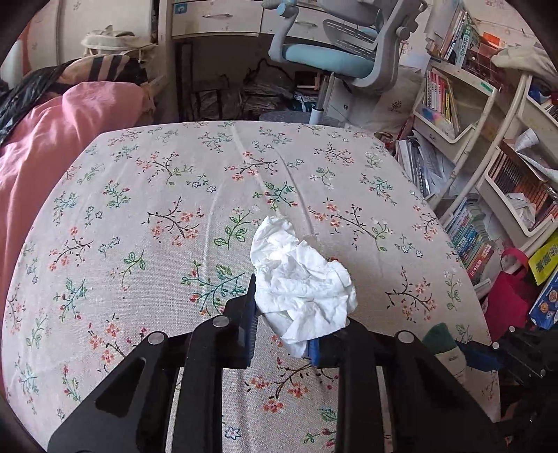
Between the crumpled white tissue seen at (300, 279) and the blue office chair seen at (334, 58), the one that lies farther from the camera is the blue office chair.
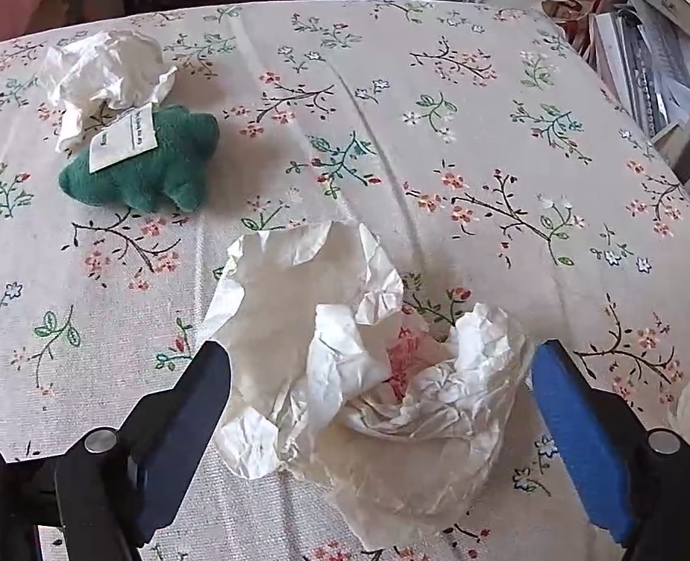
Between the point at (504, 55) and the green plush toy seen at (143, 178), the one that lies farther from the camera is the point at (504, 55).
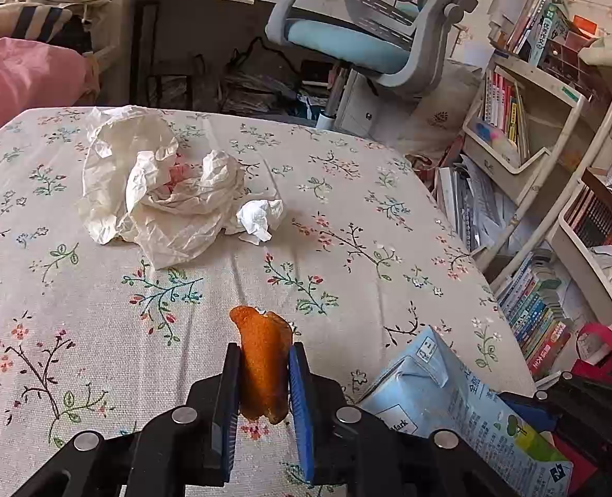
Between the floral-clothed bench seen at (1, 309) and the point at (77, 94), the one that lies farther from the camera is the point at (77, 94).
